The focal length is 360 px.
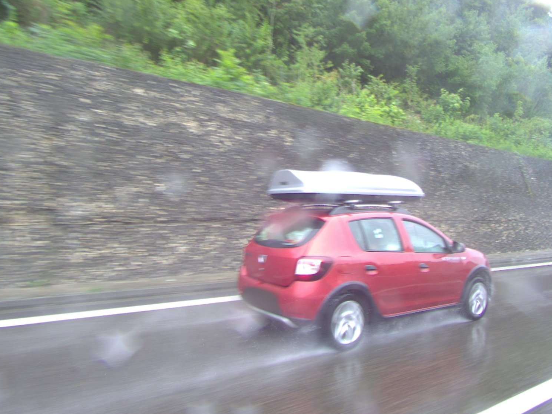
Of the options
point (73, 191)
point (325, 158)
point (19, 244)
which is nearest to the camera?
point (19, 244)

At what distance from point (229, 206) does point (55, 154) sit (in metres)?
4.62

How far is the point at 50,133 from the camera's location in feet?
20.8

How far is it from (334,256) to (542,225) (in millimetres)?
16985

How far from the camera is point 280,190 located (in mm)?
3821

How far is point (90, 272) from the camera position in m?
6.20

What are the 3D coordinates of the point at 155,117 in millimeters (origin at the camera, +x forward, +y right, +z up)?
(7608, -2553, 1816)

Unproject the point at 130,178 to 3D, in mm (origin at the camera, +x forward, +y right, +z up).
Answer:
(6978, -2841, 536)

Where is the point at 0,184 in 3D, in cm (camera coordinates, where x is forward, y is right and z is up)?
(579, -456, 37)

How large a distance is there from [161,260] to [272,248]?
118 cm

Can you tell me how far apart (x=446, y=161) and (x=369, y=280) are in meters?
11.1

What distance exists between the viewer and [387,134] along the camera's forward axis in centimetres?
1196

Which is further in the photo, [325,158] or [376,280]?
[325,158]

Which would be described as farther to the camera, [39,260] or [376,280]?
[39,260]

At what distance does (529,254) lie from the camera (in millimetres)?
13897

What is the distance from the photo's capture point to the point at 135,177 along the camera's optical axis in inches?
276

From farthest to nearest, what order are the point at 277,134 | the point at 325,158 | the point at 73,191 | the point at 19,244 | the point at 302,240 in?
the point at 325,158 → the point at 277,134 → the point at 73,191 → the point at 19,244 → the point at 302,240

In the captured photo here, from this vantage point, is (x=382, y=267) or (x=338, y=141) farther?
(x=338, y=141)

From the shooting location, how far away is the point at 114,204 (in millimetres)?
6680

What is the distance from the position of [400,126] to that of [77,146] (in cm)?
997

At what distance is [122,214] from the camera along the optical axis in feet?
22.2

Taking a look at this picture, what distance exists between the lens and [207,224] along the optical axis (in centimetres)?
326

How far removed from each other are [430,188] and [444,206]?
903 mm
